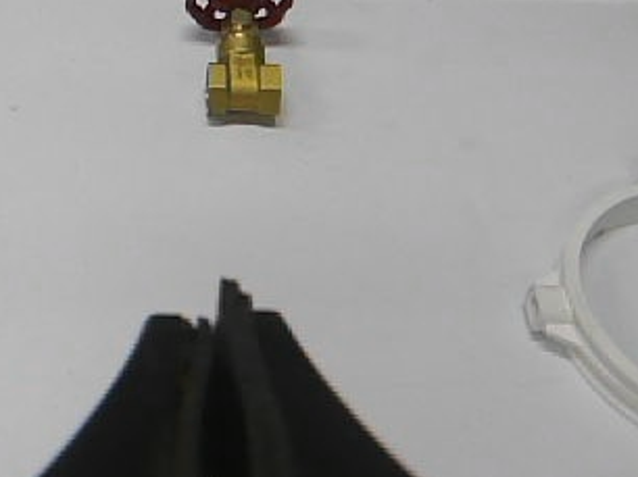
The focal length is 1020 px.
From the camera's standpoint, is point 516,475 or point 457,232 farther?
point 457,232

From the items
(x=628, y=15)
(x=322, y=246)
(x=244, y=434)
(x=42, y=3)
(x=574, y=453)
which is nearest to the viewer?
(x=244, y=434)

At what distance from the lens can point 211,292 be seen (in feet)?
1.355

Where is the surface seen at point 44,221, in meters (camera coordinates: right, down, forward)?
(-0.115, -0.007, 0.422)

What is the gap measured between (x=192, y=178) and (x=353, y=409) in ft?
0.416

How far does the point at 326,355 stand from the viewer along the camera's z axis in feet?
1.319

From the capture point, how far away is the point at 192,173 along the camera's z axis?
0.450 metres

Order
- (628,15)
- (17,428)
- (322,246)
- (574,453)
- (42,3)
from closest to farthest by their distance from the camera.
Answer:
(17,428) < (574,453) < (322,246) < (42,3) < (628,15)

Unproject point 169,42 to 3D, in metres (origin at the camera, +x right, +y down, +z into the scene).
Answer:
(-0.074, -0.098, 0.502)

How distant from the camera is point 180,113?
0.473m

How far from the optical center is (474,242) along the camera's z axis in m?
0.447

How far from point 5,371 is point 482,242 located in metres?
0.205

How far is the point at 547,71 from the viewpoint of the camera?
0.524 meters

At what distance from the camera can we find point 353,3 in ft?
1.773

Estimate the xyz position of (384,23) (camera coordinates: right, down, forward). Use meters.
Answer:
(0.034, -0.112, 0.532)

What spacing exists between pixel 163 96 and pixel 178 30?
0.049 m

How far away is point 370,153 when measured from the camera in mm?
473

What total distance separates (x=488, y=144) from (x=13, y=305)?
229mm

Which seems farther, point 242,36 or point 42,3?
point 42,3

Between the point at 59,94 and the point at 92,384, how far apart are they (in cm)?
15.6

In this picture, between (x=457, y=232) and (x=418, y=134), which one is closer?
(x=457, y=232)

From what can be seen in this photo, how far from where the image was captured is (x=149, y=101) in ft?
1.558

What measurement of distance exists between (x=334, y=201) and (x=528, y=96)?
123 millimetres
